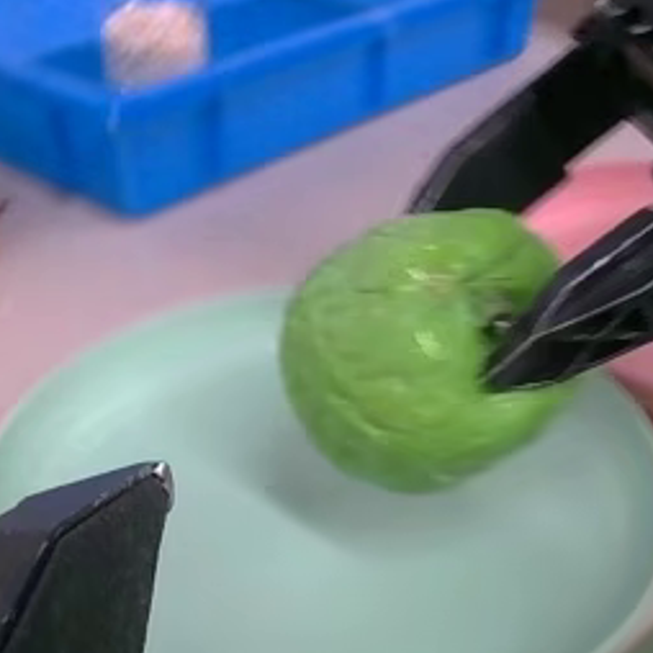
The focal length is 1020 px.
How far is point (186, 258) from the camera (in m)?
0.427
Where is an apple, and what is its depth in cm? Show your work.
Position in the image: (386, 335)
Edges: (409, 216), (436, 490)
Size in the image = sqrt((436 - 409)^2 + (490 - 216)^2) = 275 px
True size: about 6.4 cm
Depth = focal length * true size / size in the image = 1020 * 6.4 / 275 = 23.7 cm
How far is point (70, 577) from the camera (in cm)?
7.7
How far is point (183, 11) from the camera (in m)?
0.547
